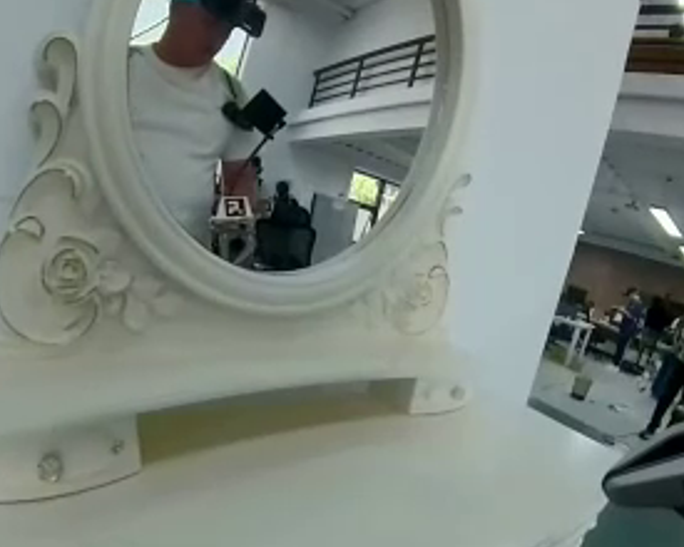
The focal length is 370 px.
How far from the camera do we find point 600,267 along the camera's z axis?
4.56 metres

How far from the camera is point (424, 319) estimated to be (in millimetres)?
696

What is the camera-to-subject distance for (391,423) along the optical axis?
547mm

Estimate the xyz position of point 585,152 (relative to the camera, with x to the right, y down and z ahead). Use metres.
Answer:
(0.670, -0.397, 0.973)

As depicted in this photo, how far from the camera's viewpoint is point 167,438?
1.415 feet

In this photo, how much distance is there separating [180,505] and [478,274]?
68.9cm

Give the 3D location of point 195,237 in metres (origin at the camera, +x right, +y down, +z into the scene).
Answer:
(-0.176, -0.047, 0.480)

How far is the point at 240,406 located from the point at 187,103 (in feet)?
1.30

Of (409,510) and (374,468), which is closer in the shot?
(409,510)

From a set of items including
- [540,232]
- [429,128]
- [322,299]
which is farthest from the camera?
[540,232]

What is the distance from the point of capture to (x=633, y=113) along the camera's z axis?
2.58 m

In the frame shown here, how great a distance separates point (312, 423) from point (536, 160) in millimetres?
760

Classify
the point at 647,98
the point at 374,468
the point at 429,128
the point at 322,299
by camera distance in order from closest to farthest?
the point at 374,468 < the point at 322,299 < the point at 429,128 < the point at 647,98

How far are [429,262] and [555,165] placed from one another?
0.51m

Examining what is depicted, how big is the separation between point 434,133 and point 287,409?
516 millimetres

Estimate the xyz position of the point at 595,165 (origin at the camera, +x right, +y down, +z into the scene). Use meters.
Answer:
(0.748, -0.388, 1.028)

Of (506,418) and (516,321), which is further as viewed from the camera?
(516,321)

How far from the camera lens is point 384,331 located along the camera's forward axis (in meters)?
0.66

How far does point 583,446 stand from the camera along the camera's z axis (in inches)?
21.09

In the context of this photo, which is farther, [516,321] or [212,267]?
[516,321]

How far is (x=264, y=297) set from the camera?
1.724 feet

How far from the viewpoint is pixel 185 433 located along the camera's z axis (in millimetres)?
446

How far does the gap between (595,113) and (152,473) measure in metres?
1.30
